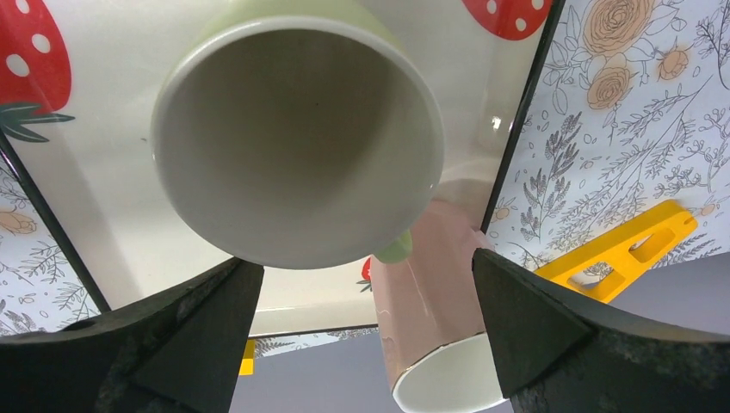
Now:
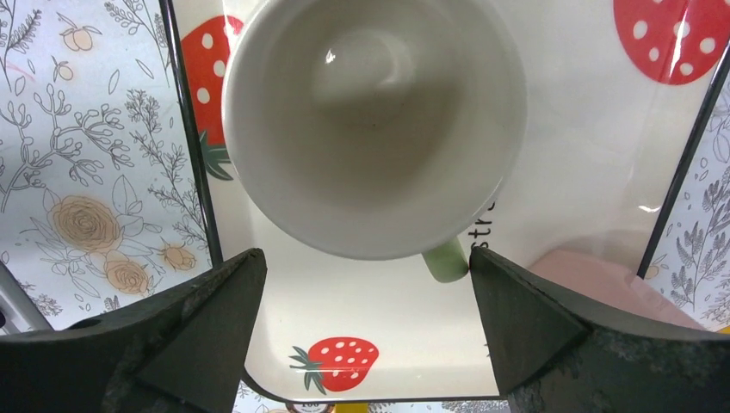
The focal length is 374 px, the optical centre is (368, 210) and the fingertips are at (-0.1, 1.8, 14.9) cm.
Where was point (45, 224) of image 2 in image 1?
out of view
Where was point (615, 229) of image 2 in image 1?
[466, 178]
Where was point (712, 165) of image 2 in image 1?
[552, 117]
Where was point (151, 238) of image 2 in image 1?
out of view
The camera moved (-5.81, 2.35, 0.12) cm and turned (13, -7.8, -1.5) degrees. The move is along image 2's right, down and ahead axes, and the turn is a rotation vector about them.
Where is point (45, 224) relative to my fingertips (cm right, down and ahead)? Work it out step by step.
Same point in image 1: out of view, so can't triangulate
Depth ≈ 22.3 cm
Right of the camera ≈ -19.6 cm
Down from the camera ≈ 0.8 cm
Offset = (right, down, depth) − fingertips = (-19.6, 0.8, 22.3) − (-0.1, 1.8, 14.9) = (-19.5, -1.0, 7.4) cm
If I closed now, would that point be between the fingertips? no
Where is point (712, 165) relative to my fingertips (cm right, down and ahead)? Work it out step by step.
Same point in image 1: (552, 117)
Lens distortion: small
Without the rotation = (552, 117) rotated by (-13, 7.8, 1.5) degrees = (615, 206)
Disparity in x = 615 − 712 = -97 px
Pixels from centre = 615 − 368 = 247 px
Depth = (focal length × move right − pixels from centre × move ahead) / disparity = (374 × (-5.81) − 247 × 0.12) / (-97) = (-2172.94 − 29.64) / (-97) = -2202.58 / (-97) = 22.7 cm
Right of the camera ≈ 21.2 cm
Down from the camera ≈ -2.8 cm
Offset = (right, down, depth) − fingertips = (21.2, -2.8, 22.7) − (-0.1, 1.8, 14.9) = (21.3, -4.6, 7.8) cm
If I closed now, would that point be between the fingertips? no
